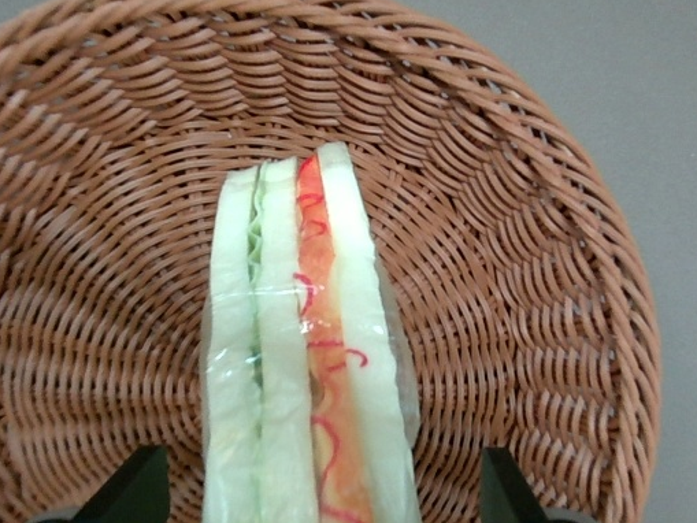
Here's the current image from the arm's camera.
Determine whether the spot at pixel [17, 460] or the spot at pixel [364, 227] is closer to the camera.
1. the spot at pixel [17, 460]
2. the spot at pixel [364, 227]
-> 2.
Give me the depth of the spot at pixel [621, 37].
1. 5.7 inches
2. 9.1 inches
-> 2.
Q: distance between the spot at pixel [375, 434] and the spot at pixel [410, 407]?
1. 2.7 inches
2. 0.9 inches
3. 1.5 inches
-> 2.
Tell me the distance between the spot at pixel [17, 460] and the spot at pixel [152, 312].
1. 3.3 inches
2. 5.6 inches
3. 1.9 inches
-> 1.
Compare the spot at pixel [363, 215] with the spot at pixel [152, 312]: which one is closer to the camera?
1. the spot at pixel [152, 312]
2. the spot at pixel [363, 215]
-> 2.
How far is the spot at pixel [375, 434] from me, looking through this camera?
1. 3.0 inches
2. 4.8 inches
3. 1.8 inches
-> 2.
